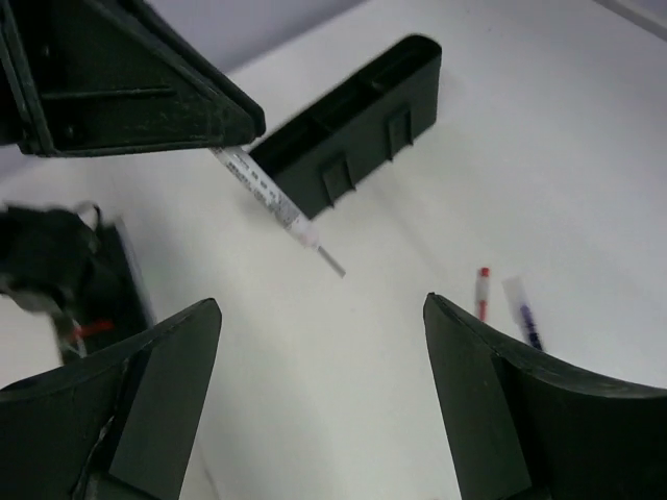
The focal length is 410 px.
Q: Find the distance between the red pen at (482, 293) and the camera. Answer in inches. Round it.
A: Roughly 16 inches.
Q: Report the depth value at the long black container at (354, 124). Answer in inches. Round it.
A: It's about 16 inches away.
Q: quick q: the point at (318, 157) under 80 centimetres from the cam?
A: Yes
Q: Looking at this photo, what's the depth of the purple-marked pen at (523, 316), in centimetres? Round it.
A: Around 38 centimetres.
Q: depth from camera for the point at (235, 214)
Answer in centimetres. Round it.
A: Looks like 49 centimetres.
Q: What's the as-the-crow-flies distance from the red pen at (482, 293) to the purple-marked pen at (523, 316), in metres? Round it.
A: Roughly 0.04 metres.
